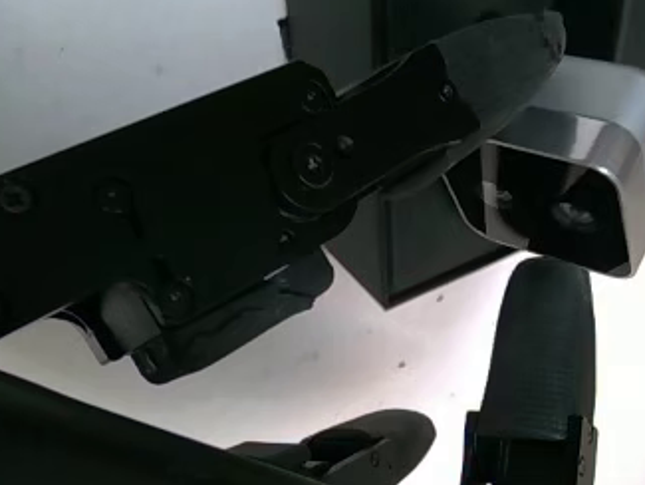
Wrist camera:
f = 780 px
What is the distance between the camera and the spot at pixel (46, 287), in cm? 7.8 cm
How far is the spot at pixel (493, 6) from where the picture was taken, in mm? 150 mm
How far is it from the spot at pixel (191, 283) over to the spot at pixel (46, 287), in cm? 1.5 cm
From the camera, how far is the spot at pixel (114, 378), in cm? 20.1 cm
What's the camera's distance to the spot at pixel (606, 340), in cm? 33.0 cm
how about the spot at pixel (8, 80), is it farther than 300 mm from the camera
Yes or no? no
